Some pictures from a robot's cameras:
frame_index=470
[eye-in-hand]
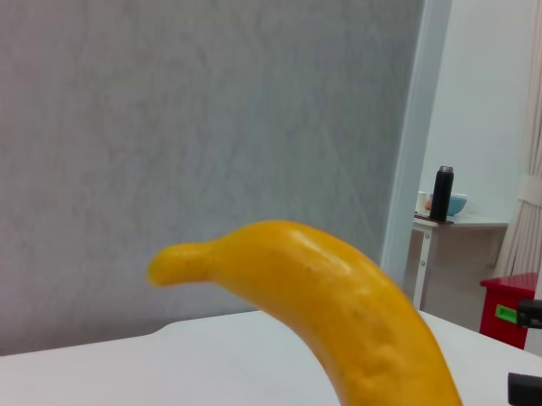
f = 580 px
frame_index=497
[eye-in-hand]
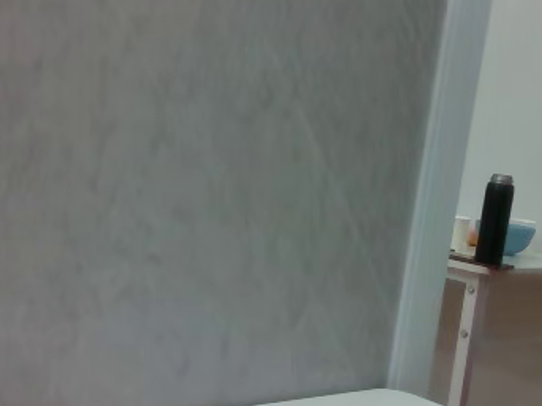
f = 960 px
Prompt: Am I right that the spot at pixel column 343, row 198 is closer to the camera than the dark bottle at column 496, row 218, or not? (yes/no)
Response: Yes

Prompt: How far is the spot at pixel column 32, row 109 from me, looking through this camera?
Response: Roughly 2.1 ft

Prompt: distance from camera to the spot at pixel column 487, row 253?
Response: Roughly 7.0 ft

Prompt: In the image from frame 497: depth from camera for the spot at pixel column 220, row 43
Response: Roughly 2.5 ft

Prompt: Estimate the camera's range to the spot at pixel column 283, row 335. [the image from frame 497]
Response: Roughly 2.8 ft

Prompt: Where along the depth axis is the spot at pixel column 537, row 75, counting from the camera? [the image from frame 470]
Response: Roughly 7.4 ft

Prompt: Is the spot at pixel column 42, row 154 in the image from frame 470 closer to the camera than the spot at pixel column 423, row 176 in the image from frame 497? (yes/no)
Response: Yes

